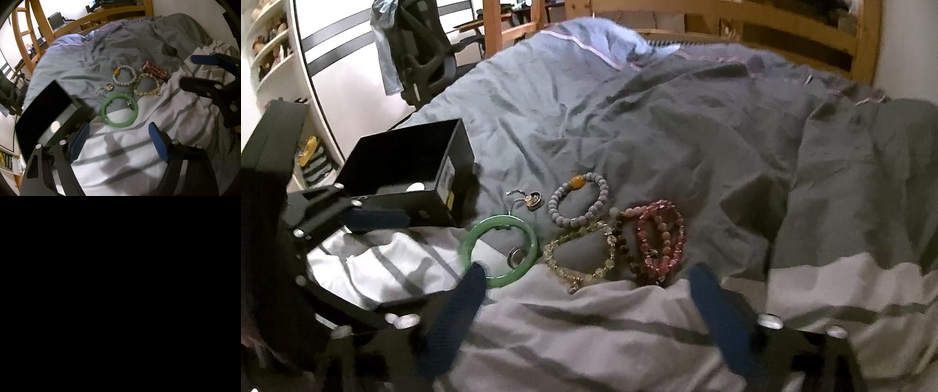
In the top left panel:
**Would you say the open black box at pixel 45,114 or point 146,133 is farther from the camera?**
The open black box at pixel 45,114.

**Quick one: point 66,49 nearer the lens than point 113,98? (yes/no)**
No.

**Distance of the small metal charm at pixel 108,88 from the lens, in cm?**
22 cm.

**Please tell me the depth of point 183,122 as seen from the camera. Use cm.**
11 cm.

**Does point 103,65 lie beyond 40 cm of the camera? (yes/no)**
No.

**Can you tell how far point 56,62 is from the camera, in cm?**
31 cm.

